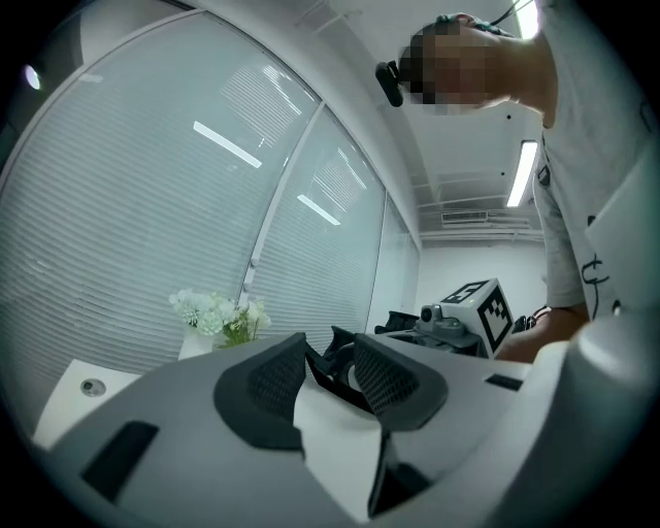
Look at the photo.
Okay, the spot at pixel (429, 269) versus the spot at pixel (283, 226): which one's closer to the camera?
spot at pixel (283, 226)

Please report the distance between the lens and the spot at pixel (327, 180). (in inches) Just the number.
36.4

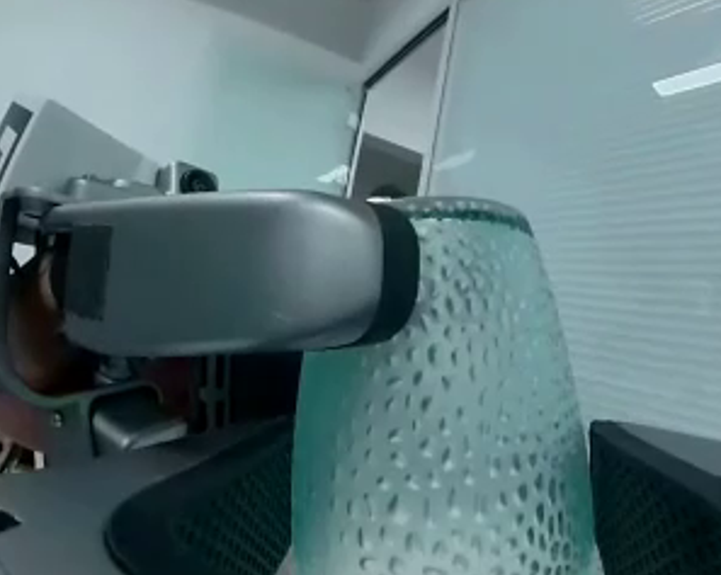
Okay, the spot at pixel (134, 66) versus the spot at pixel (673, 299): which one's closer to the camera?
spot at pixel (673, 299)

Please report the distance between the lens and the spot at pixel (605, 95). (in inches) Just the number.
23.2

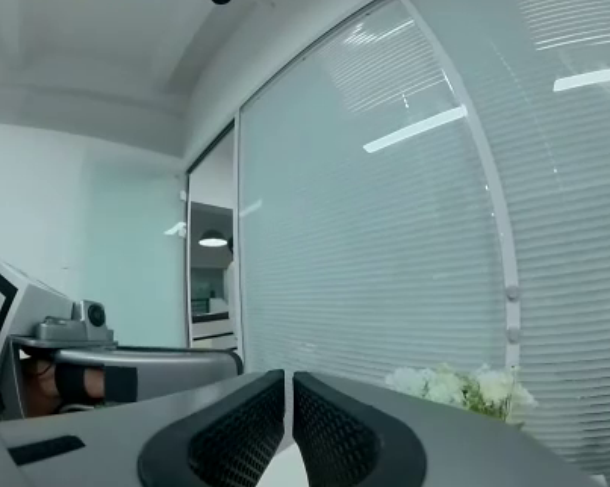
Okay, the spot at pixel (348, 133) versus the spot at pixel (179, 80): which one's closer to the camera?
spot at pixel (348, 133)

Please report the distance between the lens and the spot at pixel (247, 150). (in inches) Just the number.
50.2

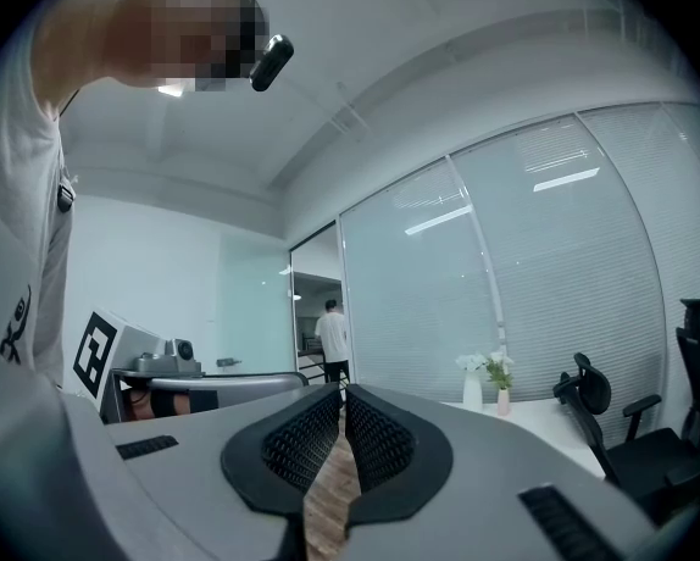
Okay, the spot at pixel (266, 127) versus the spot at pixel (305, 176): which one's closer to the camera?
spot at pixel (266, 127)

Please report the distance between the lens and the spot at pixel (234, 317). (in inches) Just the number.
68.7

